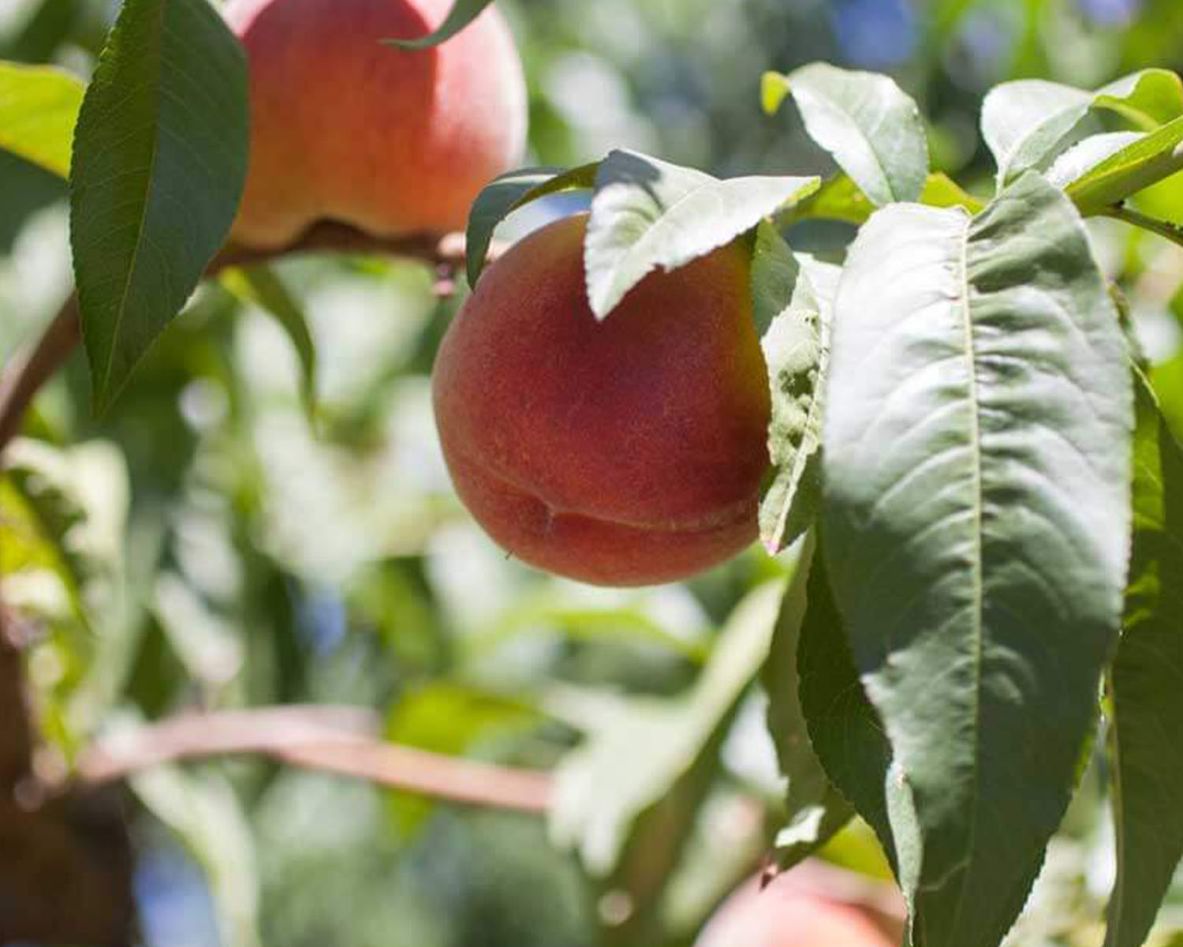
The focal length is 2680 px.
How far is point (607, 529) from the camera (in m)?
0.559
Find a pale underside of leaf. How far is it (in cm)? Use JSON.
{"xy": [667, 218], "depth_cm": 48.7}
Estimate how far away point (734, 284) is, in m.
0.539
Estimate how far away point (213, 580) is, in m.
1.086
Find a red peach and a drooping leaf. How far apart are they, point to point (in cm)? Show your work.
Red peach: at (608, 414), depth ≈ 53.2 cm
Drooping leaf: at (849, 724), depth ≈ 50.8 cm
Gap in the image plane ≈ 7.5 cm
Depth gap = 53.2 − 50.8 = 2.4 cm
Distance = √(gap in the image plane² + depth gap²) = √(7.5² + 2.4²) = 7.9 cm
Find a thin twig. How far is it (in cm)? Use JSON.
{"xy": [315, 753], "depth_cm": 92.7}
